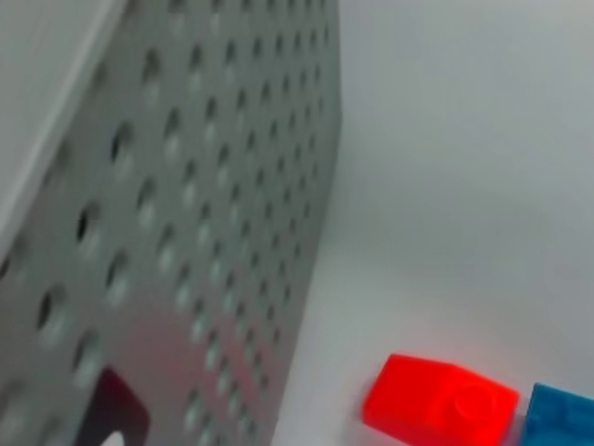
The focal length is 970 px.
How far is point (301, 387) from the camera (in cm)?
23.2
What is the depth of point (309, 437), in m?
0.227
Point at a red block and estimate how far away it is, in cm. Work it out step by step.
Pixel: (440, 408)
Opposite edges: (377, 379), (503, 437)
Apparent size = sqrt((503 - 377)^2 + (437 - 379)^2) = 139 px
Actual size ≈ 3.2 cm
Depth = focal length * actual size / apparent size = 970 * 3.2 / 139 = 22.3 cm
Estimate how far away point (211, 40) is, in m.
0.129
